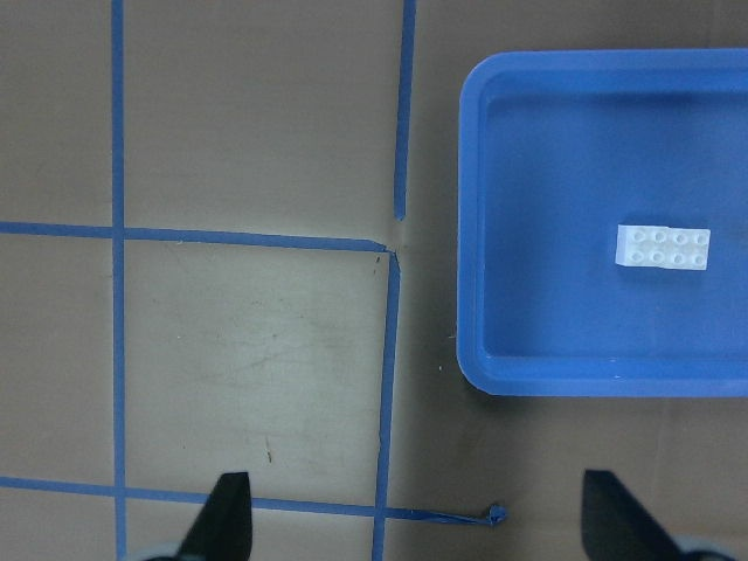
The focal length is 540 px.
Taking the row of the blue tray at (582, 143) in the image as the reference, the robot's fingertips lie below it.
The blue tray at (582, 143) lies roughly 361 mm from the fingertips.
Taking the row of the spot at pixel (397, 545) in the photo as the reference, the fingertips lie above it.
